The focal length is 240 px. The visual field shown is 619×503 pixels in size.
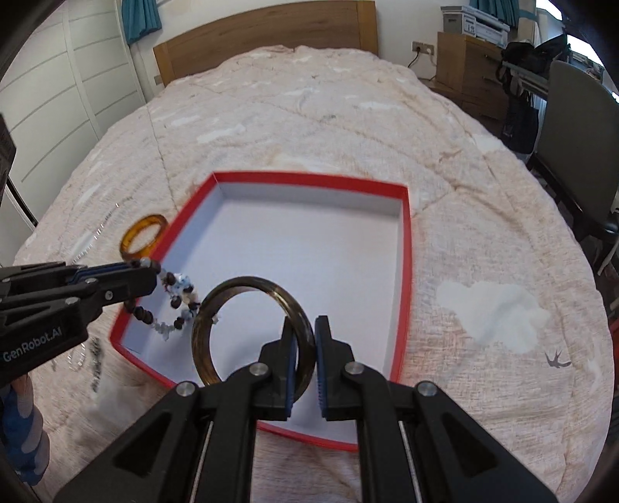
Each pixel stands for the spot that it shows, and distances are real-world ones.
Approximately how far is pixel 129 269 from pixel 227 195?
0.17m

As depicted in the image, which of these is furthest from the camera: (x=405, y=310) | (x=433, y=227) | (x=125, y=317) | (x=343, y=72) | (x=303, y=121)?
(x=343, y=72)

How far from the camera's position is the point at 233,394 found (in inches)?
2.51

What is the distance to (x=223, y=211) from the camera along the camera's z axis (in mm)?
256

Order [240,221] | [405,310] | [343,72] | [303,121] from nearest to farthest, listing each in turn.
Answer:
[405,310] → [240,221] → [303,121] → [343,72]

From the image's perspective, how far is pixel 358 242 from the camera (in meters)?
0.21

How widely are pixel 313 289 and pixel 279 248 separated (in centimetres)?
5.3

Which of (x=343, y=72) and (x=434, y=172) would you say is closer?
(x=434, y=172)

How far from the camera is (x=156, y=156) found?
41.3 cm

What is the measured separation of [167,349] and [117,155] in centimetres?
69.5

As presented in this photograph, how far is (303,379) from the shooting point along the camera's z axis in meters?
0.10

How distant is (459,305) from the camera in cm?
15.0

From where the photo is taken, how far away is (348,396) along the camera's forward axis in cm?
6.9

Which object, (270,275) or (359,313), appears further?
(270,275)

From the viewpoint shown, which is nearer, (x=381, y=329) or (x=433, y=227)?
(x=381, y=329)

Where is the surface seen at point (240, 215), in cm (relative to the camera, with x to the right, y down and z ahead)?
(-7.1, -4.9, 24.8)

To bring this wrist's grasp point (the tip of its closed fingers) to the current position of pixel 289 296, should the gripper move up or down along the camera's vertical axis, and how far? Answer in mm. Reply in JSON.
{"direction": "up", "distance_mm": 19}

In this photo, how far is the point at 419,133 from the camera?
1.067 feet

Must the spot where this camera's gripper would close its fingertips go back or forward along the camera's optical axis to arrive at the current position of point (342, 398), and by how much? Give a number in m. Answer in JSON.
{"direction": "back", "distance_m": 0.061}

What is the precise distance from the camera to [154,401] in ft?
0.45

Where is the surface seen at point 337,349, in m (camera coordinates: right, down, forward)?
(0.013, 0.036, 0.093)

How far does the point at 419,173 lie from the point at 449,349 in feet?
0.71

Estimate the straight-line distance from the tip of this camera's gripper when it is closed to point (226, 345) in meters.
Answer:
0.08

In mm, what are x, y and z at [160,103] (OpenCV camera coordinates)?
(-754, -817, 852)

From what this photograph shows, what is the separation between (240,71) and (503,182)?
118.9 centimetres

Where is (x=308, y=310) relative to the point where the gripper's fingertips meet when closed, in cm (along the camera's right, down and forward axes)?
(0.1, 0.1, 4.9)

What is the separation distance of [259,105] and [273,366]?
638mm
